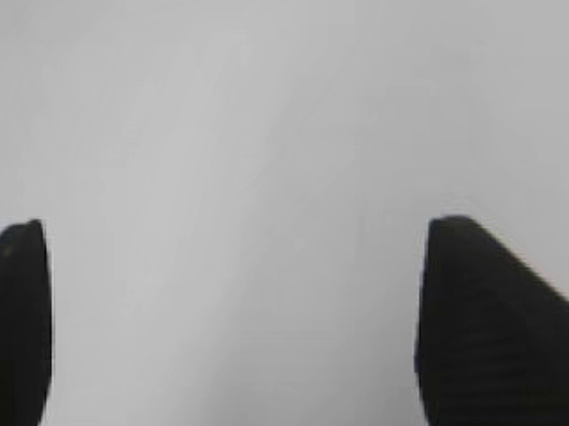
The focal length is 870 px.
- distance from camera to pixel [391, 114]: 401 mm.
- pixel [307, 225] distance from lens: 375 mm.
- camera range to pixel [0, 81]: 401 mm.
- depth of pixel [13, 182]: 377 mm.
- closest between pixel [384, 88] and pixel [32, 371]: Pixel [32, 371].
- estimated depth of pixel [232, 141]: 392 mm.
